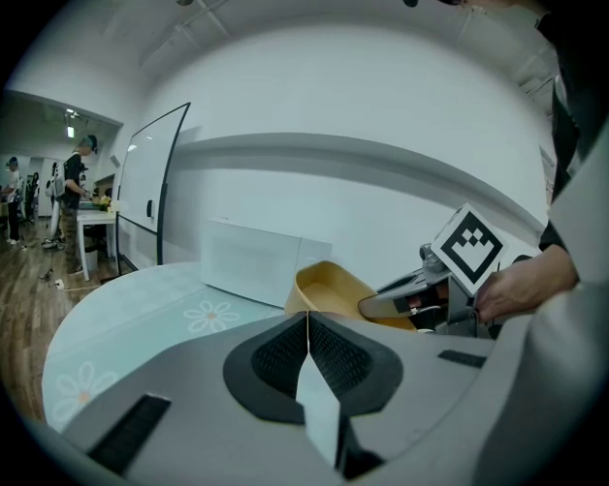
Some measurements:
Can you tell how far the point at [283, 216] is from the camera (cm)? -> 82.2 centimeters
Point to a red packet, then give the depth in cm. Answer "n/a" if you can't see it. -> n/a
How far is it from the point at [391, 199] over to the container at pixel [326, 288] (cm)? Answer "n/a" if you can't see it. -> 70.0 centimeters
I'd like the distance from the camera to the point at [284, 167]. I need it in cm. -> 79.3 centimeters
